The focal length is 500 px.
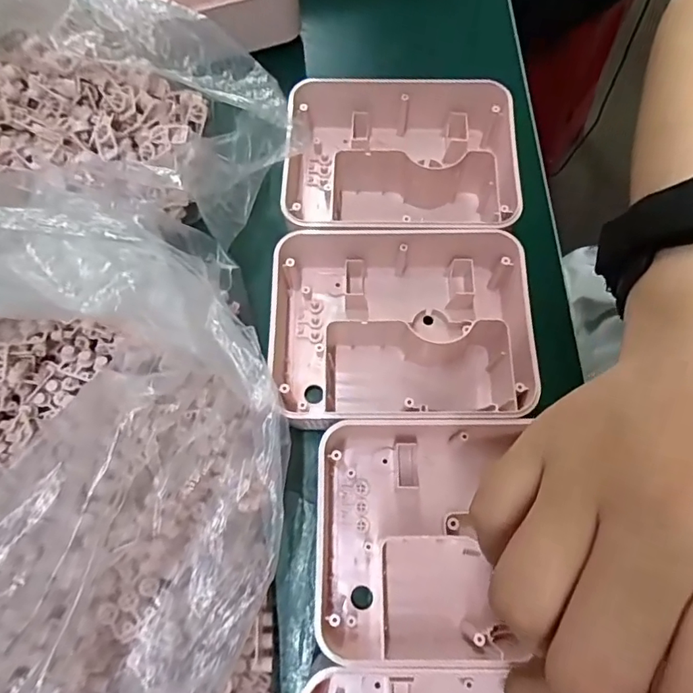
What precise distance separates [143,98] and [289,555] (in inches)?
10.59

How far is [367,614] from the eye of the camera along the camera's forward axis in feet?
0.758

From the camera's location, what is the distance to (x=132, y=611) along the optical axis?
0.663 ft

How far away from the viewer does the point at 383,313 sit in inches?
11.07

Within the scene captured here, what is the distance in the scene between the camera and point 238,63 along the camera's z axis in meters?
0.288

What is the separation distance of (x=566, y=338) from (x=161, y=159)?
10.10 inches

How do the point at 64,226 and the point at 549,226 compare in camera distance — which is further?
the point at 549,226

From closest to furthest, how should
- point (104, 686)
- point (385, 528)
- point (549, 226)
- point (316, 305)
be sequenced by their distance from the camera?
1. point (104, 686)
2. point (385, 528)
3. point (316, 305)
4. point (549, 226)

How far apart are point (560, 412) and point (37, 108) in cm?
33.3

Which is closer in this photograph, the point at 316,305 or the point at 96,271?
the point at 96,271

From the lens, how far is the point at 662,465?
0.375 ft

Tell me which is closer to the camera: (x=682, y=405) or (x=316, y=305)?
(x=682, y=405)

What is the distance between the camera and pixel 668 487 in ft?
0.362

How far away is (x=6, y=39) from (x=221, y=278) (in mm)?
199

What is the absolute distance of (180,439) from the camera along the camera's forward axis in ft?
0.774

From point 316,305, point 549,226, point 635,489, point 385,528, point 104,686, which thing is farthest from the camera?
point 549,226

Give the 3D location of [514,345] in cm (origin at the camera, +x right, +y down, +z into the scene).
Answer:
(8.3, 0.0, 24.7)

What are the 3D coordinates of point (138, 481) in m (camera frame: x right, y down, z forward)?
(-0.092, 0.060, 0.219)

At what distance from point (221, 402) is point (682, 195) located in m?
0.206

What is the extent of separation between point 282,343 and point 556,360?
156 mm

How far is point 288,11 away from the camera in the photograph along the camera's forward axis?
337 mm

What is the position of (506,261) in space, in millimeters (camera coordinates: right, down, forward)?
(83, -44, 259)

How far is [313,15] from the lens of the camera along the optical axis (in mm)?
365
